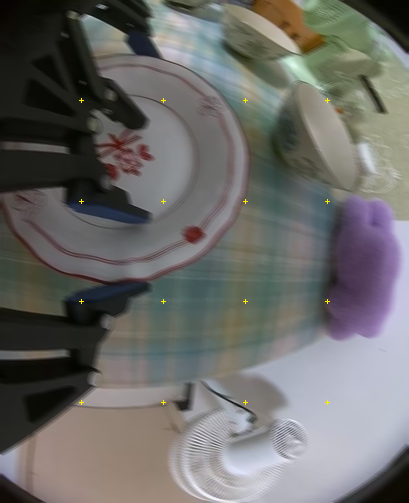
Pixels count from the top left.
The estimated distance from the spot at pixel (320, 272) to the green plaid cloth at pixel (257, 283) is 12.4 cm.
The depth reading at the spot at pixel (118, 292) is 8.8 cm.
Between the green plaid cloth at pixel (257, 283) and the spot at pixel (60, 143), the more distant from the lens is the green plaid cloth at pixel (257, 283).
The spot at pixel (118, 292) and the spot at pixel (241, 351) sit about 14.8 cm from each other.
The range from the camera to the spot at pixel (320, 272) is 22.6 cm.
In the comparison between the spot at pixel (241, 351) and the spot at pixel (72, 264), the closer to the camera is the spot at pixel (72, 264).
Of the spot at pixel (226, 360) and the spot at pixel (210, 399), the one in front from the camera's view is the spot at pixel (226, 360).
